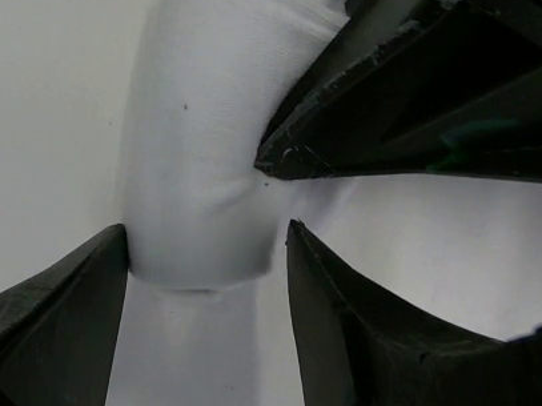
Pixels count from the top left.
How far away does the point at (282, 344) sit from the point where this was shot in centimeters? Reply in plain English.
Measured from the camera, the point at (282, 344) is 20.0 cm away.
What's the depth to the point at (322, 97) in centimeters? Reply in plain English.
The scene depth at the point at (322, 97) is 11.8 cm.
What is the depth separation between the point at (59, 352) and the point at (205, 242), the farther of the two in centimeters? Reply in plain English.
Subtracting the depth of the point at (59, 352) from that of the point at (205, 242) gives 5.6 cm.
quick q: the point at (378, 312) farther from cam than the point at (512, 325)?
nope
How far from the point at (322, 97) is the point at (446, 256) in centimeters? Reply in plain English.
The 3D distance between the point at (446, 256) and the point at (322, 97) comes to 10.8 cm.
